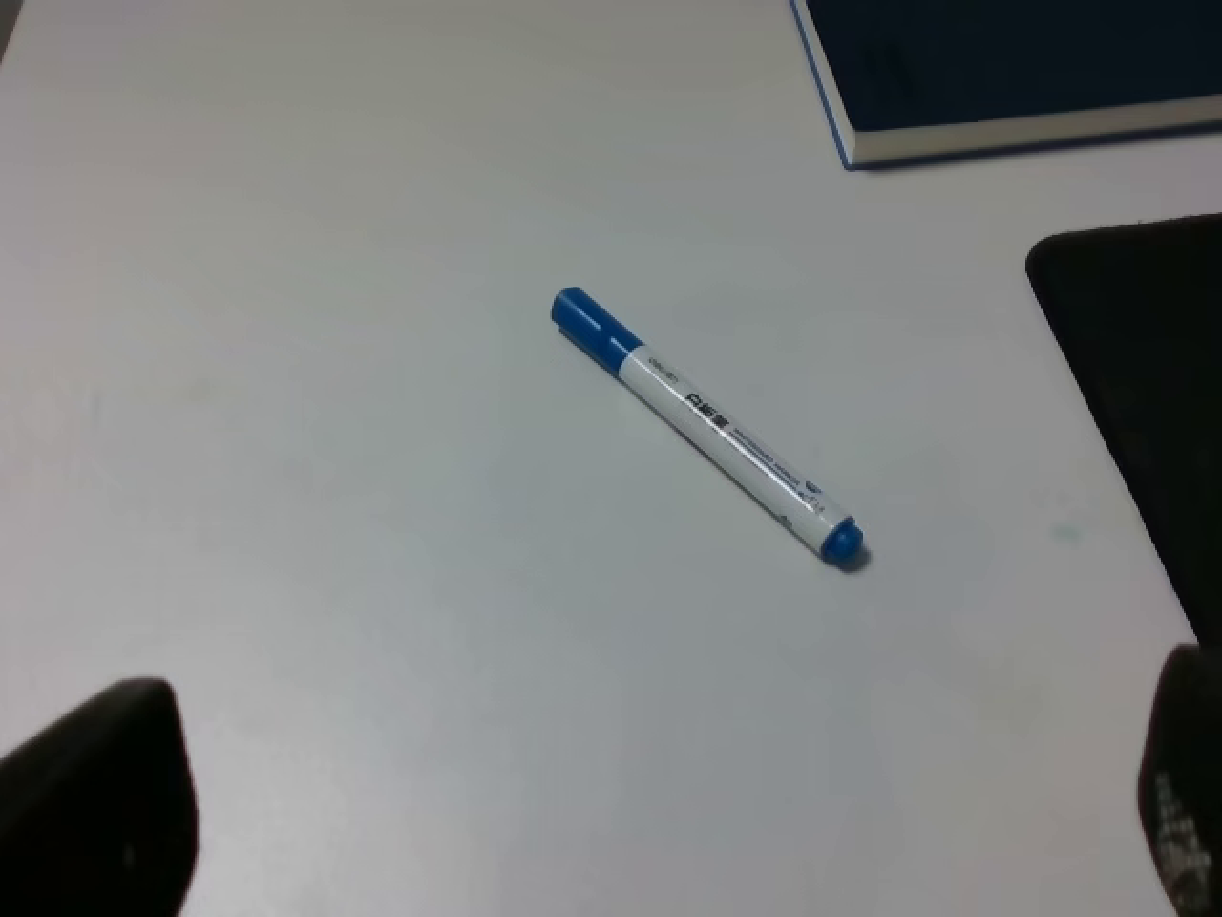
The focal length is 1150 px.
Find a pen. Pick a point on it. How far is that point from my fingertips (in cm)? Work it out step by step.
Where the fingertips would meet: pixel (653, 747), depth ≈ 12.4 cm
Pen: pixel (711, 430), depth ≈ 38.3 cm
Forward = object depth − fingertip depth = 38.3 − 12.4 = 25.9 cm
Right of the fingertips ≈ 2.6 cm
Down from the fingertips ≈ -4.2 cm
Straight-line distance = √(forward² + right² + down²) = √(25.9² + 2.6² + (-4.2)²) = 26.4 cm
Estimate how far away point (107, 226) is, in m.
0.441
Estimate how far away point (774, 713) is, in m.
0.347
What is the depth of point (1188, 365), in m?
0.416
